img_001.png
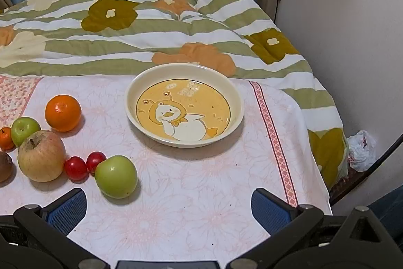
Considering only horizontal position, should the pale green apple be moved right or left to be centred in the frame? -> Right.
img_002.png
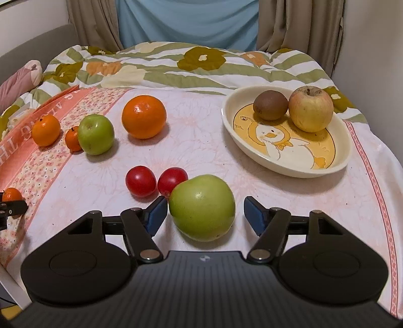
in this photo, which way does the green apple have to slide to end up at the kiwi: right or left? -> Right.
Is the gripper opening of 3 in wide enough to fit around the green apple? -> Yes.
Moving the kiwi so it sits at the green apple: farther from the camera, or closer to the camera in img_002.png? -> Closer.
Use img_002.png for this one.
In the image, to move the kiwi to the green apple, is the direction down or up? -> Down.
